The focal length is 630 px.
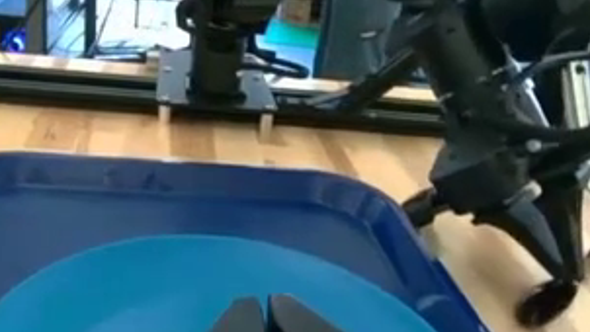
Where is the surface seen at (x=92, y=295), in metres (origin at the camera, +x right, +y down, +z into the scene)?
(-0.113, 0.073, 0.340)

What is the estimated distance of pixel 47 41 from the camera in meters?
2.01

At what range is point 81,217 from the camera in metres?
0.45

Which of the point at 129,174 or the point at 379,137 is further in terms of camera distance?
the point at 379,137

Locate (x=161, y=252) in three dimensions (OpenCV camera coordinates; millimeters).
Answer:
(-84, 54, 384)

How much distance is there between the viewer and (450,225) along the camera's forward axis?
548 millimetres

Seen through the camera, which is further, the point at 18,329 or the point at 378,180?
the point at 378,180

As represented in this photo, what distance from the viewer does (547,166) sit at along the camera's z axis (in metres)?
0.43

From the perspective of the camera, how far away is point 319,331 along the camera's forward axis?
0.09 m

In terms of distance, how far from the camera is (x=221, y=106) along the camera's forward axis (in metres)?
0.67

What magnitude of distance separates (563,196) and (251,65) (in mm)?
398

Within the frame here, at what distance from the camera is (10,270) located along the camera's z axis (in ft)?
1.24

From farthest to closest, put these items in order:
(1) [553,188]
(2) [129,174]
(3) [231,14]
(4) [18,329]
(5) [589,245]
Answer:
(3) [231,14] → (5) [589,245] → (2) [129,174] → (1) [553,188] → (4) [18,329]

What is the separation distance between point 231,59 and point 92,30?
2.33 metres

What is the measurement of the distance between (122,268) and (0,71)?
16.31 inches

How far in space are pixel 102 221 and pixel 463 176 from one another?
251mm

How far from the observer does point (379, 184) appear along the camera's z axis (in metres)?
0.60

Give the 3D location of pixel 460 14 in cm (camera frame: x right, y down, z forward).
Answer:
(10.5, -9.8, 44.1)

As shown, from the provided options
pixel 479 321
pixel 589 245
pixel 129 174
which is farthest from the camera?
pixel 589 245

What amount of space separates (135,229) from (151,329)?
0.422 feet

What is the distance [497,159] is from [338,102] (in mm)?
327

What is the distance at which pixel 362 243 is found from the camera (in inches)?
19.35

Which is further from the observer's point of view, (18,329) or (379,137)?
(379,137)
